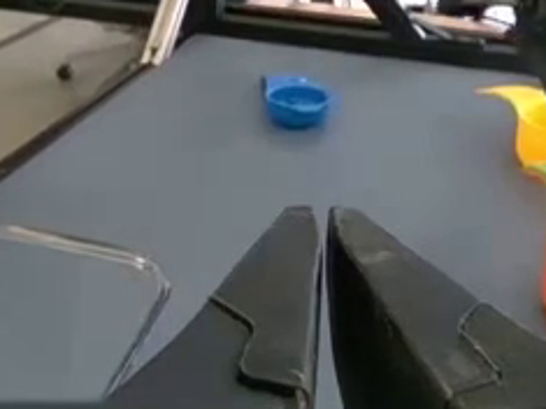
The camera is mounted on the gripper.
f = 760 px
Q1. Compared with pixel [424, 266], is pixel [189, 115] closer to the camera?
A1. No.

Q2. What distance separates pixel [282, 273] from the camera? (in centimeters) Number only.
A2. 8.3

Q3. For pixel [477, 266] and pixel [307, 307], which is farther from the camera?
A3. pixel [477, 266]

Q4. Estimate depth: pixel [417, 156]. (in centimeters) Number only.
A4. 57.8

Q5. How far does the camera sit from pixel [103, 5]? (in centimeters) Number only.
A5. 88.2

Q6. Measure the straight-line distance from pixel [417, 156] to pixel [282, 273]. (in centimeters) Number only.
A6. 50.9

